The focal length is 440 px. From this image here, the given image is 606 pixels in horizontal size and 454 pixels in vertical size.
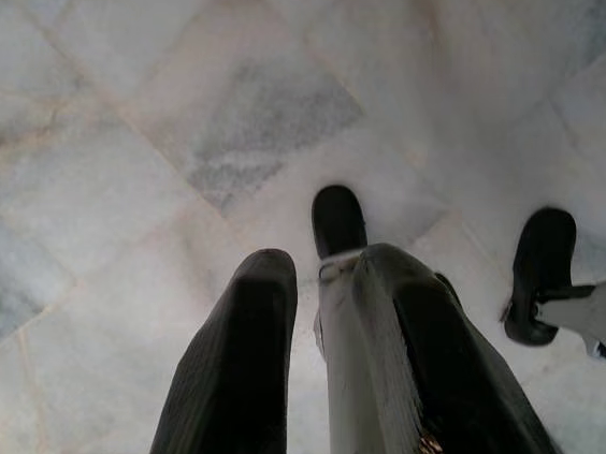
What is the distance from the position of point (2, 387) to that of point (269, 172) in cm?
56.0

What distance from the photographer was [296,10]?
0.609m

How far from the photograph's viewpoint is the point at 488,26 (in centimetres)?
60.2

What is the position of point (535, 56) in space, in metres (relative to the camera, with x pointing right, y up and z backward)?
(0.317, 0.233, -0.604)

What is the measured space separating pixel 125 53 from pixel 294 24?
0.246 meters

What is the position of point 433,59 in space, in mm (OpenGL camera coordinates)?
(180, 232, -609)

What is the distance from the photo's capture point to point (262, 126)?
2.063ft

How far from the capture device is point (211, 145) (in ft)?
2.082

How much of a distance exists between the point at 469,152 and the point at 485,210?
87 millimetres

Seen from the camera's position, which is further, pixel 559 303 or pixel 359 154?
pixel 359 154

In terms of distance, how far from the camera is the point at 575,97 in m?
0.610

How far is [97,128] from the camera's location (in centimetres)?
63.7

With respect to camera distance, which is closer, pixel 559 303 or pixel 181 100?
pixel 559 303

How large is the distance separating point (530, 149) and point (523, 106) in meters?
0.060

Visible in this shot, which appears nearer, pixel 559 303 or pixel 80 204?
pixel 559 303

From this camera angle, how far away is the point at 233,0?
611 millimetres

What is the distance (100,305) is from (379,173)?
0.471m

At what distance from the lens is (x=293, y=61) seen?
61.7 centimetres

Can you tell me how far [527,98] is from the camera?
61.1cm

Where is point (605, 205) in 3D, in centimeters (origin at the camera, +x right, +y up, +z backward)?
(43.2, 3.1, -63.1)

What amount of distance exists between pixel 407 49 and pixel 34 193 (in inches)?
23.09
